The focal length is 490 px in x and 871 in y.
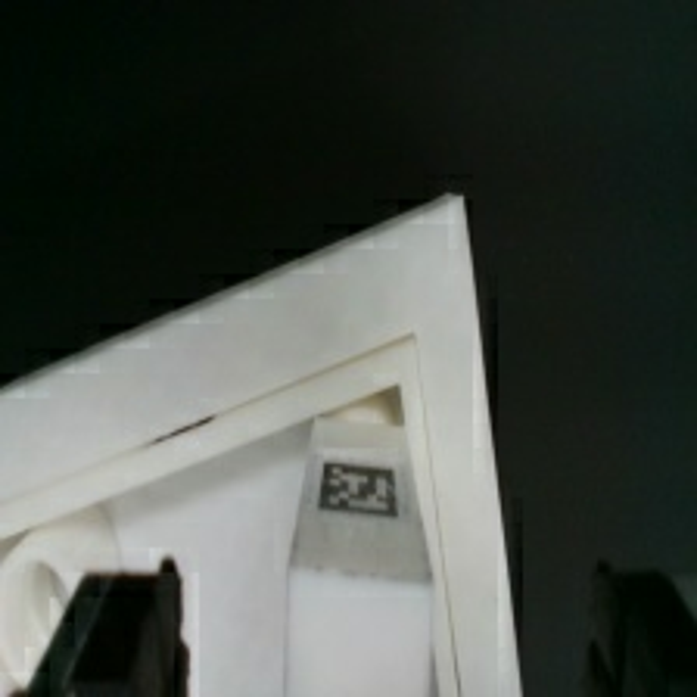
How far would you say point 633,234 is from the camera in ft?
0.59

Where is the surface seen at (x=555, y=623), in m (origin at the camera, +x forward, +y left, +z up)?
(0.197, -0.080, -0.063)

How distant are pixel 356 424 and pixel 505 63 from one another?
0.294ft

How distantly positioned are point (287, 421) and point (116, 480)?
0.193 feet

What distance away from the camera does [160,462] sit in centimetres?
16.4

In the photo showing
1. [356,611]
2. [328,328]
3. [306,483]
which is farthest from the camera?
[328,328]

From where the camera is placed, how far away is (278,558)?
19.4cm

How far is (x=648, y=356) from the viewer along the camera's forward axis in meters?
0.18

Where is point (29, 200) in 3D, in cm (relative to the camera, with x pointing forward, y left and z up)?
(18.3, 12.0, 3.0)

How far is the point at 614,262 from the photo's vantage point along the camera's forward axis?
18.1cm

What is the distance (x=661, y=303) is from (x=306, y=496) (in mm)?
141

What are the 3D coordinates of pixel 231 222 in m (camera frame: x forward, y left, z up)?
(0.183, 0.045, 0.025)

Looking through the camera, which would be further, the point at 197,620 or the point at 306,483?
the point at 197,620

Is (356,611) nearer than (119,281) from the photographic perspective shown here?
Yes

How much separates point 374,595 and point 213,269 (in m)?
0.11

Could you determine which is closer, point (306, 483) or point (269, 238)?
point (306, 483)

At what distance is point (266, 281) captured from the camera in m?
0.16

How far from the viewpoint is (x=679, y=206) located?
179mm

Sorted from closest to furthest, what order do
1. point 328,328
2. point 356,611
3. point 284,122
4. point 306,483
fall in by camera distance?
1. point 356,611
2. point 306,483
3. point 328,328
4. point 284,122

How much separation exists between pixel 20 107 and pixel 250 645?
14.3cm

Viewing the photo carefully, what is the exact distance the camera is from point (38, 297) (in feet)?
0.61

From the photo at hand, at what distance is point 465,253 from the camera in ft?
0.51

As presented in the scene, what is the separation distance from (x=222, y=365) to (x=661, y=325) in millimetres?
159
